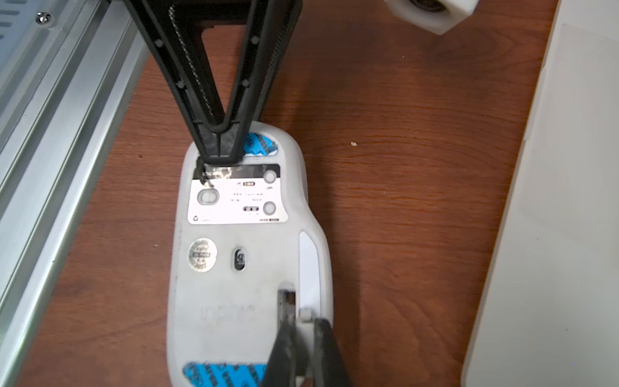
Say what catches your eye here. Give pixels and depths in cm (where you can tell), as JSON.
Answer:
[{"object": "white mouse", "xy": [241, 266], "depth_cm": 12.1}, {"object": "aluminium rail", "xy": [8, 135], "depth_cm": 18.2}, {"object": "wireless mouse receiver", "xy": [304, 315]}]

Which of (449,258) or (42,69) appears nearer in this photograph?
(449,258)

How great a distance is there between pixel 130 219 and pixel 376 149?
0.457ft

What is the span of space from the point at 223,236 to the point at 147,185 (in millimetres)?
76

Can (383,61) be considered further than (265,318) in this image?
Yes

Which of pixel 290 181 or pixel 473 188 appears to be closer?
pixel 290 181

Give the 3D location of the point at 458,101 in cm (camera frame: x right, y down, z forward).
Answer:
(9.2, -5.3, 18.3)

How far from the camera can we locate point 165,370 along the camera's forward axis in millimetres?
140

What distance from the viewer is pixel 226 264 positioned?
120 millimetres

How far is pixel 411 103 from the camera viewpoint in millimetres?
183

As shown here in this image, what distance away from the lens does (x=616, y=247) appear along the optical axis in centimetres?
14.7

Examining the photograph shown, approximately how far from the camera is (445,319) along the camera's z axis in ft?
0.474

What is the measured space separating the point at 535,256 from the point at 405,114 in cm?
9.4

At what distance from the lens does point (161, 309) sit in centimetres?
14.9

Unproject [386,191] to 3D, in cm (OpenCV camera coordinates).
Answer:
(4.2, -0.2, 16.5)

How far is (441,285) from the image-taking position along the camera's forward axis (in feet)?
0.488

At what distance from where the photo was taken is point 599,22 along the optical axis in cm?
19.5

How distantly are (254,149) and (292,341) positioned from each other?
0.071 metres
